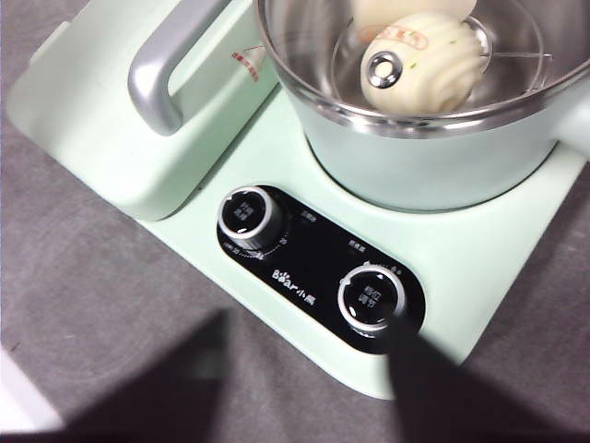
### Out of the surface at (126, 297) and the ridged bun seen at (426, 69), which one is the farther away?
the surface at (126, 297)

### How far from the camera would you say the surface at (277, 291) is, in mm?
232 mm

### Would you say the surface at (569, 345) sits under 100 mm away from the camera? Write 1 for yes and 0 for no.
0

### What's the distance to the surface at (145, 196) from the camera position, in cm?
25 cm

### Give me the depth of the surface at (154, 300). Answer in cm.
31 cm

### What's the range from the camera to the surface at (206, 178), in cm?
27 cm

